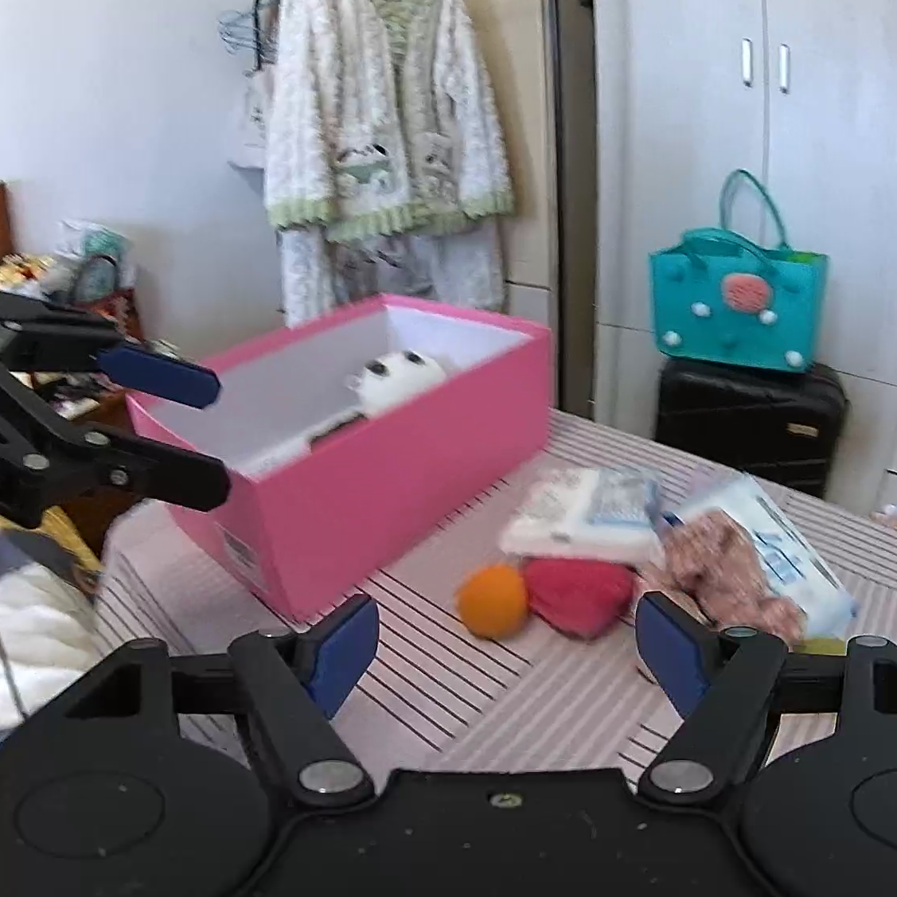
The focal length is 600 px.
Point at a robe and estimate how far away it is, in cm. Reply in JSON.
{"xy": [378, 159], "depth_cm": 105.0}
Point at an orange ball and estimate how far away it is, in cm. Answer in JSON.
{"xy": [491, 600], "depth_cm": 32.8}
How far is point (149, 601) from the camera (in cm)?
35.9
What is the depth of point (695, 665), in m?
0.097
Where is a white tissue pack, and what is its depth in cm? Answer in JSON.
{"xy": [581, 513], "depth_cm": 37.2}
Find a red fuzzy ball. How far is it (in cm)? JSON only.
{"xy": [577, 586], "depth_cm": 32.9}
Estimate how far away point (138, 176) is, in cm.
119.8
